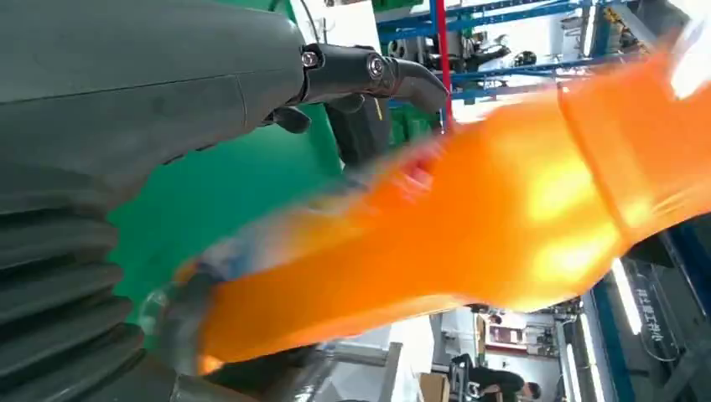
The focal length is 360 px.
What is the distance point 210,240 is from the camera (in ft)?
1.546

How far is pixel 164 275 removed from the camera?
0.398 meters

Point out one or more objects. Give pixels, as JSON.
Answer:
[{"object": "blurred orange bottle", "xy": [469, 226]}]

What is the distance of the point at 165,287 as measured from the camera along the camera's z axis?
1.300ft
